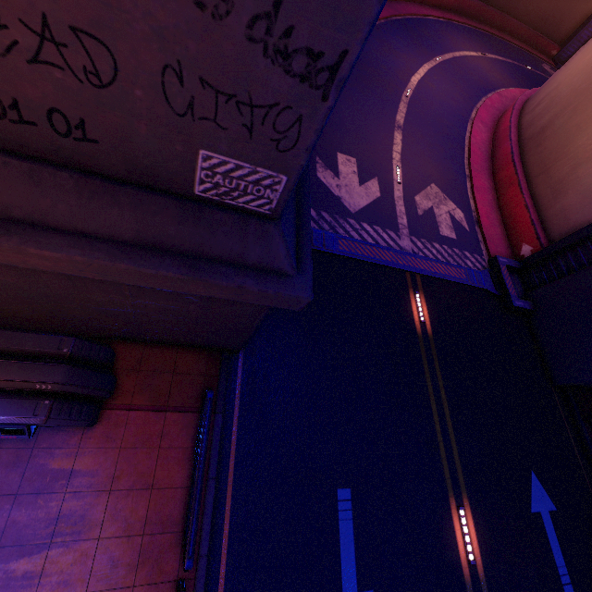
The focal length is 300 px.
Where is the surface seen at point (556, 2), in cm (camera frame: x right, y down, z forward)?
(2969, -3349, 3375)

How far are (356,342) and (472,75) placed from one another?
27.8 m

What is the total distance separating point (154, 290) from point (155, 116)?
8.57 ft

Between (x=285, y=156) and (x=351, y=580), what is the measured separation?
27.6ft

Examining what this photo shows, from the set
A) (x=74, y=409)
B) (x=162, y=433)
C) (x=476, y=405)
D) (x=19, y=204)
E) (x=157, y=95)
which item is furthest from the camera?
(x=476, y=405)

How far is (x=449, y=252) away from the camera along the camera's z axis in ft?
41.8

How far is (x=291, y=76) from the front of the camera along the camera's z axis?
2.27 m

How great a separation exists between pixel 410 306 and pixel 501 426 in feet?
15.8

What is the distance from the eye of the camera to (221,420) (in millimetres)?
6633

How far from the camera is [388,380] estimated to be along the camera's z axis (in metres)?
8.89

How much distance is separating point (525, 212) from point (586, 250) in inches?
141

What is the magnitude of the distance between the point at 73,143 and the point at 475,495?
11.5 metres

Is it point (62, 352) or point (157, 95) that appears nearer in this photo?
point (157, 95)

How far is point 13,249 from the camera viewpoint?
3.07m

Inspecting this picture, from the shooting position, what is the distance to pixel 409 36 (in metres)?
22.8

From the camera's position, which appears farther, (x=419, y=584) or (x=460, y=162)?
(x=460, y=162)

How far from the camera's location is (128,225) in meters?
3.36

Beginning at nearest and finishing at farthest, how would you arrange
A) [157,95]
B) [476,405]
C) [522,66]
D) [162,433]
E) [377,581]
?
1. [157,95]
2. [162,433]
3. [377,581]
4. [476,405]
5. [522,66]

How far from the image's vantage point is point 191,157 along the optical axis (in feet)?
9.55

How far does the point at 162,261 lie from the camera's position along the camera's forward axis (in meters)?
3.52

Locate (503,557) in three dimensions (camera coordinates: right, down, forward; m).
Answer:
(5.51, 6.94, 7.86)

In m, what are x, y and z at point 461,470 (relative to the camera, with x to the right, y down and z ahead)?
(4.74, 5.00, 8.49)

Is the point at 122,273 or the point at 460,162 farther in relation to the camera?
the point at 460,162
